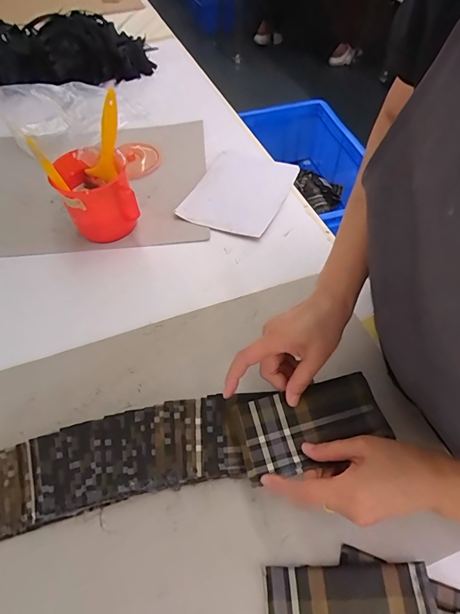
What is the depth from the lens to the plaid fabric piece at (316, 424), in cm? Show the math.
Edges: (241, 450), (383, 414)
True size across the view ≈ 15.3 cm
Apparent size = √((383 − 241)² + (450 − 414)²) = 146 px
Focal length ≈ 370 px
Distance = focal length × true size / apparent size = 370 × 15.3 / 146 = 38.8 cm
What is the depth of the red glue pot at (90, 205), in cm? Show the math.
Edges: (69, 151), (122, 238)
True size across the view ≈ 16.5 cm
Apparent size = √((122 − 69)² + (238 − 151)²) = 102 px
Distance = focal length × true size / apparent size = 370 × 16.5 / 102 = 59.9 cm
